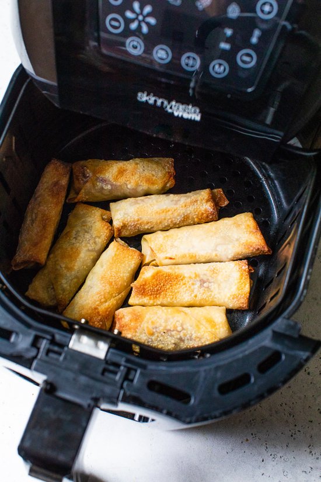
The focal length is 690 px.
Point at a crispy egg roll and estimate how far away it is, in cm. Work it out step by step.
Pixel: (206, 242)
Endpoints: (142, 251), (262, 235)
Size in the image = sqrt((262 - 142)^2 + (251 - 235)^2) = 121 px
Real size: about 11.0 cm
Depth = focal length * real size / size in the image = 690 * 11.0 / 121 = 62.7 cm
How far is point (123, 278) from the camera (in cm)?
61.5
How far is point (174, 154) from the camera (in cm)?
65.9
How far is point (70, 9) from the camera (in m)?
0.491
